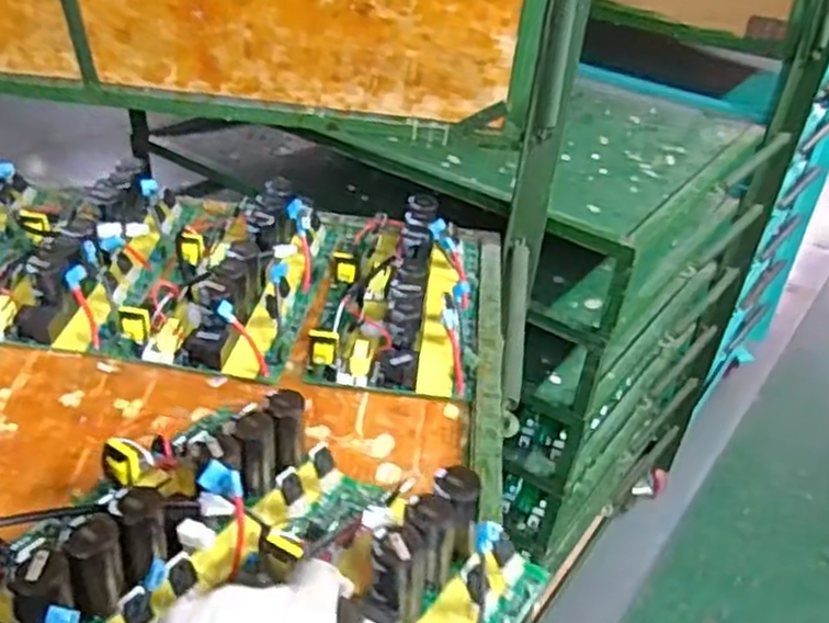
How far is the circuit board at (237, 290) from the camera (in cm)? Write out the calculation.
Opposite edges: (287, 180), (150, 362)
True size ≈ 20.8 cm
Size in pixels = √((287 - 150)² + (362 - 180)²) = 228 px
Focal length ≈ 790 px
Distance from the camera = focal length · true size / size in pixels = 790 · 20.8 / 228 = 72.1 cm
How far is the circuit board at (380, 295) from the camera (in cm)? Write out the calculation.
Opposite edges: (416, 192), (416, 393)
True size ≈ 18.3 cm
Size in pixels = 393 - 192 = 201 px
Distance from the camera = focal length · true size / size in pixels = 790 · 18.3 / 201 = 71.9 cm
